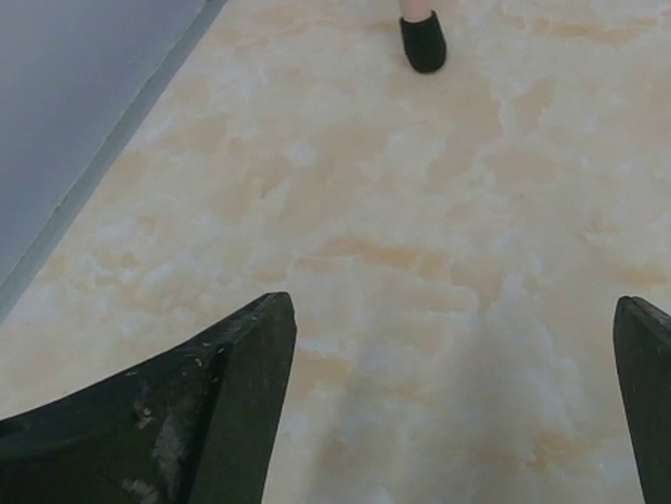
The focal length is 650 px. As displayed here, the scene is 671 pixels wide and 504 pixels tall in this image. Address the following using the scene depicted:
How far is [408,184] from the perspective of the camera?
274 millimetres

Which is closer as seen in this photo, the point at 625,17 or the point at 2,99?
the point at 625,17

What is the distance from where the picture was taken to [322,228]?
0.28 meters

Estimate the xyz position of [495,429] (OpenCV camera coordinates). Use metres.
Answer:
(0.054, 0.060, 0.215)

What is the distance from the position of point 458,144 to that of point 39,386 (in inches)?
7.62

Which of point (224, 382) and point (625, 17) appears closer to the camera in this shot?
point (224, 382)

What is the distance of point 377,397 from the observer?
23.2 centimetres

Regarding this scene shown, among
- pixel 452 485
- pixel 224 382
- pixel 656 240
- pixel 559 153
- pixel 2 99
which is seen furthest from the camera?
pixel 2 99

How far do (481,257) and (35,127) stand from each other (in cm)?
24.2

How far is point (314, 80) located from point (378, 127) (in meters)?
0.05

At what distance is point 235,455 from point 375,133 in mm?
201

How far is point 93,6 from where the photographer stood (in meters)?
0.36

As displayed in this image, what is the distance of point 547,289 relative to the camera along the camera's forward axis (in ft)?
0.77

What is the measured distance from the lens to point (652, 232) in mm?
233

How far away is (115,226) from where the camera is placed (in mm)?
305

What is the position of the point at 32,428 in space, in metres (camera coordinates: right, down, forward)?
(-0.034, 0.020, 0.081)

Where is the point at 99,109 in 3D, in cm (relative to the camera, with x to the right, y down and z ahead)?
(-12.8, -7.9, 38.0)

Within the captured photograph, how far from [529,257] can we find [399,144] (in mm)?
81

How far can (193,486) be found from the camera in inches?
3.92

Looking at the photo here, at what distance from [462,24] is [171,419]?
27.4 centimetres

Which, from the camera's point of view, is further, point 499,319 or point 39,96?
point 39,96

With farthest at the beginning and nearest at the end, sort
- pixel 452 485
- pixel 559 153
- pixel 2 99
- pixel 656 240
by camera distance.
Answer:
pixel 2 99 → pixel 559 153 → pixel 656 240 → pixel 452 485

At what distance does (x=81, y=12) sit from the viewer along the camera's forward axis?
0.36 m
